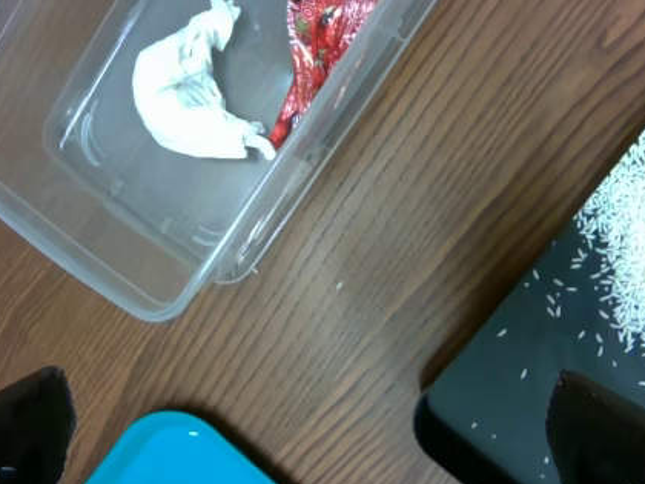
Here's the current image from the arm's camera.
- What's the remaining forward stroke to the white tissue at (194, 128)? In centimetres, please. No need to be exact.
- 23 centimetres.
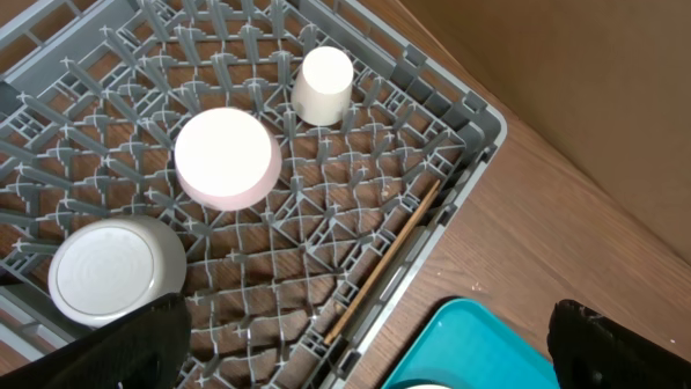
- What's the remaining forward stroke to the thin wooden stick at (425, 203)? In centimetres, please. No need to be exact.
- 37 centimetres.
